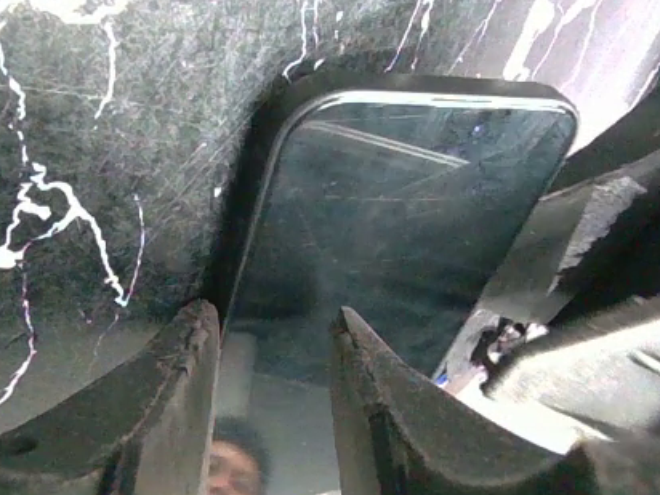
lens-to-spot at 569,40 distance: 0.224 meters
camera depth of the spot at 611,386: 0.163 meters
3D dist the spot at 492,281 to the spot at 23,436: 0.137 meters
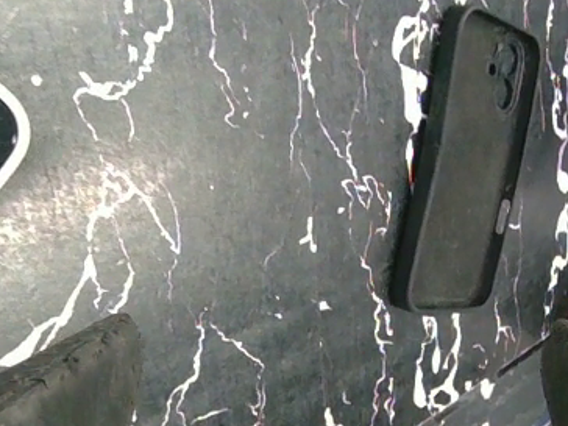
lens-to-spot at 248,170 distance: 0.259 meters
camera depth of the spot at 130,306: 0.237 meters
3D dist the spot at 220,372 to the spot at 404,425: 0.135 meters
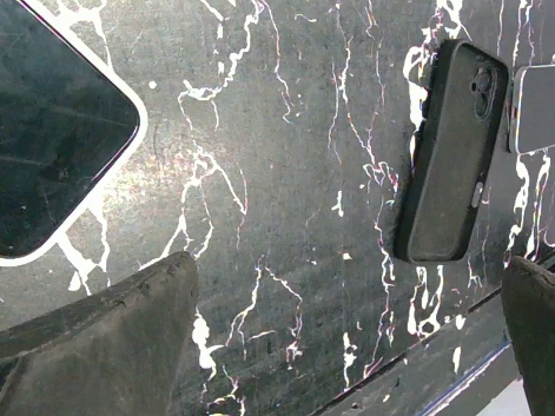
lens-to-spot at 138,2 distance: 0.201 meters
camera depth of the spot at 189,314: 0.149 meters
3D dist the spot at 189,314 to the spot at 150,157: 0.090 meters
